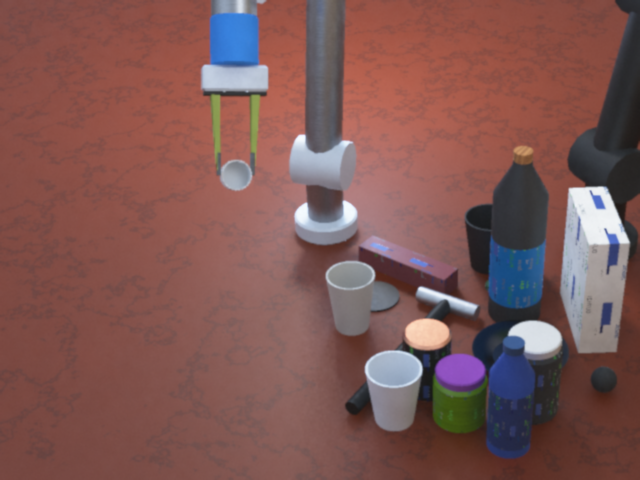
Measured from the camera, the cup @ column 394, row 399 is 1.64 metres away.
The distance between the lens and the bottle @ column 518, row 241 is 1.78 metres.
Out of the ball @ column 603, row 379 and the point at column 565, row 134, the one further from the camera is the point at column 565, row 134.
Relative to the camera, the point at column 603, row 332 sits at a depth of 1.79 metres.
